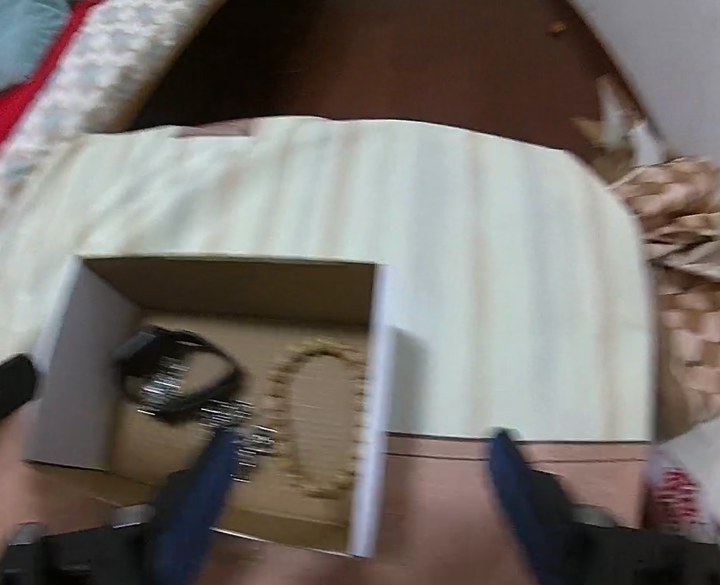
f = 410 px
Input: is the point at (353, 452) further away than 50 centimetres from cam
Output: No.
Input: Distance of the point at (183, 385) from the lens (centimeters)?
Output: It's roughly 22.4 centimetres from the lens.
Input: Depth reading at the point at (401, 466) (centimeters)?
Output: 19.9 centimetres from the camera.
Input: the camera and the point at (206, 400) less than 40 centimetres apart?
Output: Yes.
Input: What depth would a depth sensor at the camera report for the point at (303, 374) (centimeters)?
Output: Maybe 22.3 centimetres.
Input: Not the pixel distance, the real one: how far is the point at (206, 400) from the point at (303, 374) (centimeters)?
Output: I get 5.7 centimetres.
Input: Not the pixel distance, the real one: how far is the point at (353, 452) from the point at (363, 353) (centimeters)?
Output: It's about 5.5 centimetres.
